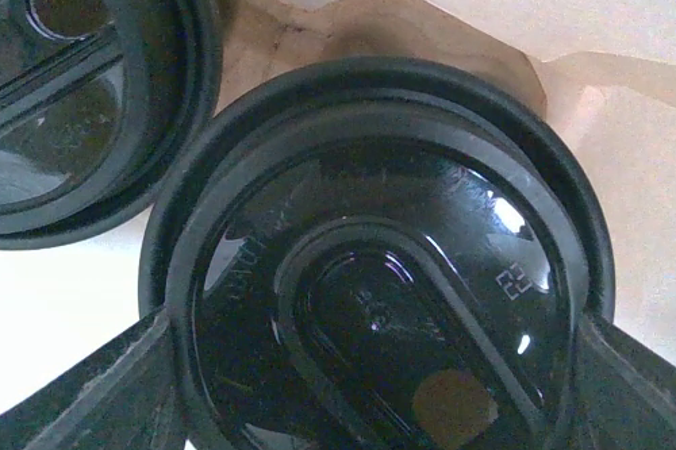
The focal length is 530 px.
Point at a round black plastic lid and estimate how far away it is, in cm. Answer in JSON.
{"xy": [368, 260], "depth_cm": 8.7}
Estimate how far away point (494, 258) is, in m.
0.087
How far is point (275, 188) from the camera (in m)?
0.087
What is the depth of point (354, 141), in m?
0.086
